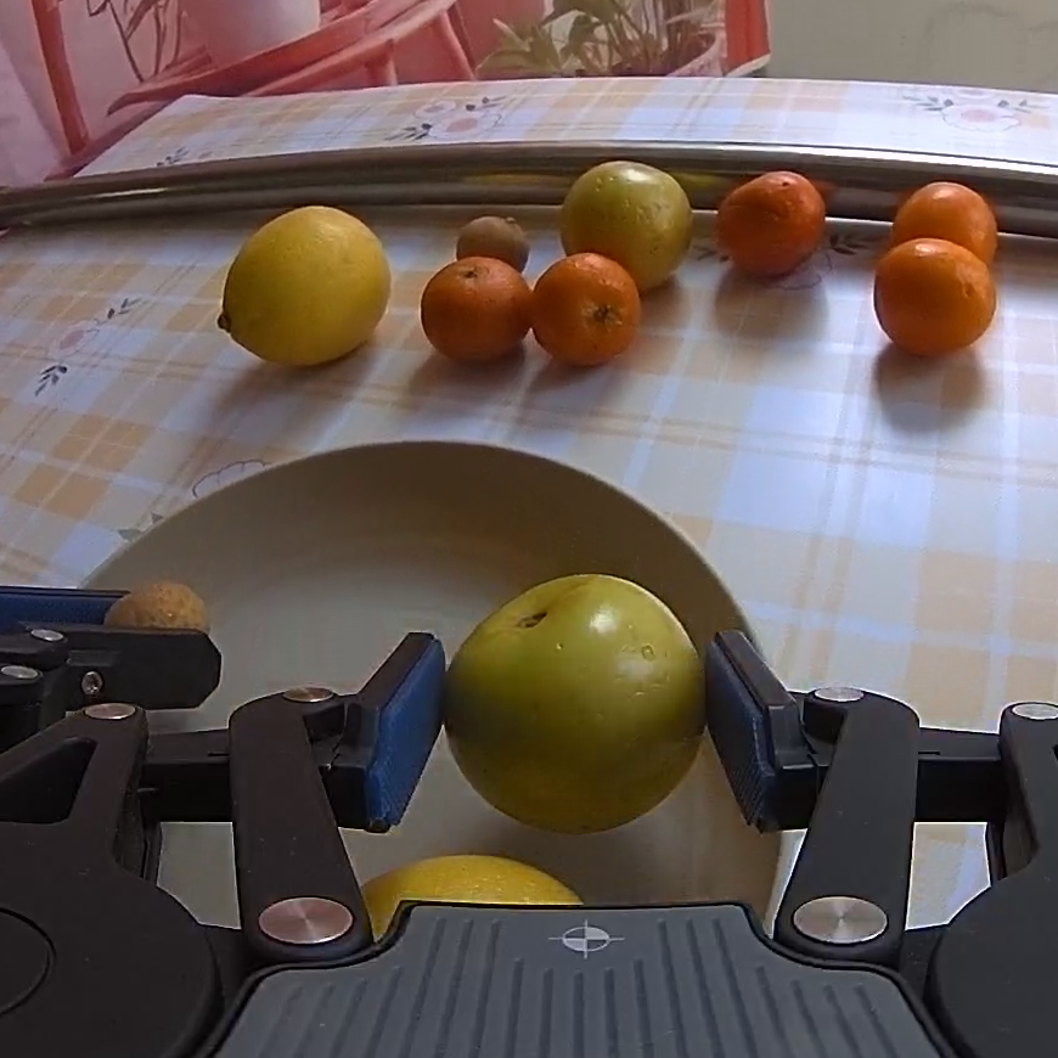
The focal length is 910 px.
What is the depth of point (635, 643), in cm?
13.1
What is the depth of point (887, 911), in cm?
5.8
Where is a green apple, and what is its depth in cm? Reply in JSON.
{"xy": [572, 708], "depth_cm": 12.5}
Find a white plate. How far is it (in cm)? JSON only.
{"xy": [315, 560], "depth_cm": 24.4}
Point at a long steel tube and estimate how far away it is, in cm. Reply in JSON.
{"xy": [1045, 203], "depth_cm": 28.9}
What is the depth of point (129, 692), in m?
0.17
